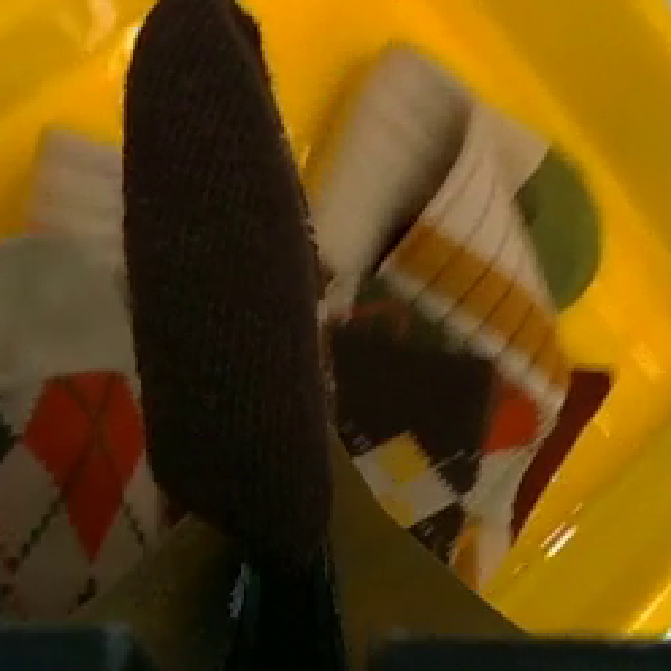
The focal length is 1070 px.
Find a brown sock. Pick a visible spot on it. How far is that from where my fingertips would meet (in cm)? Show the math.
Where the fingertips would meet: at (284, 444), depth ≈ 14.9 cm
Brown sock: at (225, 282), depth ≈ 8.9 cm
Ahead = object depth − fingertip depth = 8.9 − 14.9 = -6.0 cm
Right of the fingertips ≈ -0.4 cm
Down from the fingertips ≈ -2.1 cm
Straight-line distance = √(ahead² + right² + down²) = √((-6.0)² + (-0.4)² + (-2.1)²) = 6.4 cm
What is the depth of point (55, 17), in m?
0.282
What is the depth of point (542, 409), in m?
0.319
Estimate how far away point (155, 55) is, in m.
0.095
